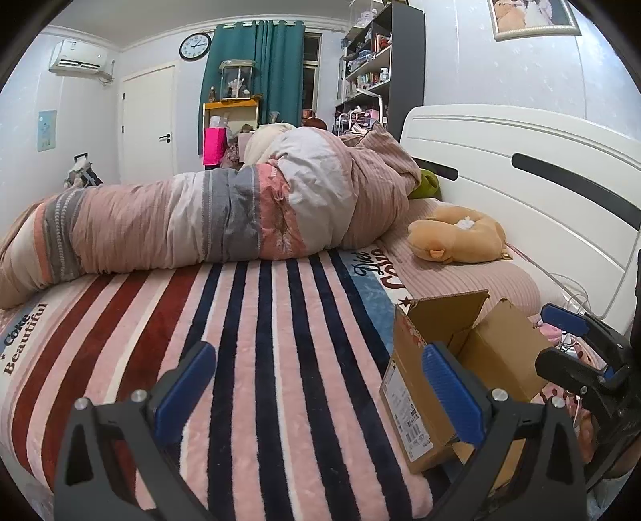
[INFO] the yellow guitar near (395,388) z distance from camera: Not found.
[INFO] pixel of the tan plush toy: (461,237)
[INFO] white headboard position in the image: (521,192)
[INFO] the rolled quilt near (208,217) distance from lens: 55 centimetres.
